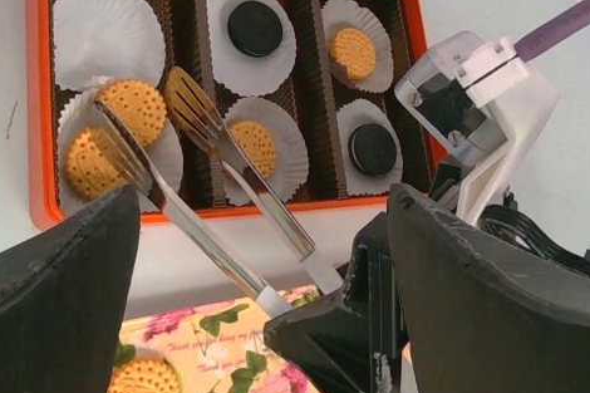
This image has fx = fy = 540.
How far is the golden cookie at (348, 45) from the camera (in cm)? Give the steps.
Actual span ≈ 4.7 cm
Edges: (337, 32), (371, 71)
Span in pixels = √((371 − 337)² + (71 − 32)²) = 52 px
Distance = focal length × actual span ÷ span in pixels = 540 × 4.7 ÷ 52 = 48.8 cm
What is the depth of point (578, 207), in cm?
64.6
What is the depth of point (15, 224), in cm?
32.8
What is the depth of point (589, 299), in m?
0.069
